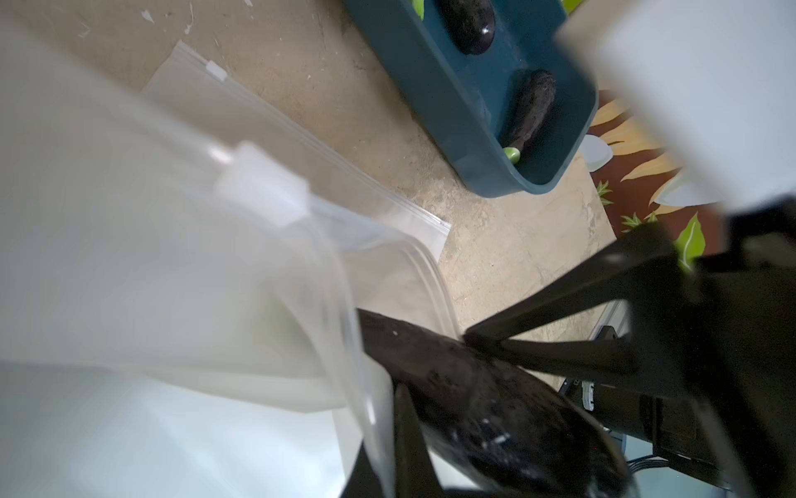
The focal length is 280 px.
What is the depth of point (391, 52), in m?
0.255
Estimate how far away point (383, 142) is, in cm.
26.6
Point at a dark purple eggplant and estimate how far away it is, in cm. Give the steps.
Position in the image: (498, 424)
Endpoints: (452, 464), (521, 369)
Span in pixels = √((521 - 452)² + (464 - 369)²) = 117 px
True span ≈ 3.9 cm
Depth = focal length × true span / span in pixels = 280 × 3.9 / 117 = 9.3 cm
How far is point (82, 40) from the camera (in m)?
0.167
